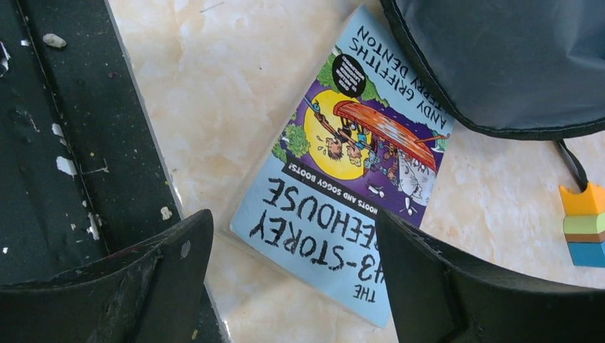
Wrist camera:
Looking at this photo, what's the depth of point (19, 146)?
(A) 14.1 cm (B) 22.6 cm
(A) 14.1 cm

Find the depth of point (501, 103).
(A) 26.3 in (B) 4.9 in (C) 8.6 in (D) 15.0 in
(C) 8.6 in

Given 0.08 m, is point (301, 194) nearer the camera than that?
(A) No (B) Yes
(A) No

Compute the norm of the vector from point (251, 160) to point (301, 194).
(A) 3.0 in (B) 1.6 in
(B) 1.6 in

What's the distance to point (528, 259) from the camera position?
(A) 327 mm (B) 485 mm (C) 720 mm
(A) 327 mm

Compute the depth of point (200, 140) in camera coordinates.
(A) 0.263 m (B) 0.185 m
(B) 0.185 m

